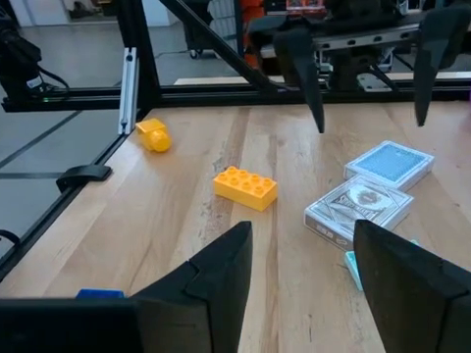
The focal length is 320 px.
With columns numbered from the left edge, is the column shift that would bring the blue-backed pack at 391,163 to the centre negative or positive? Answer: Negative
Which direction of camera yaw, left or right, would bring the blue-backed pack at 391,163 closer to the middle of the image? Answer: Right
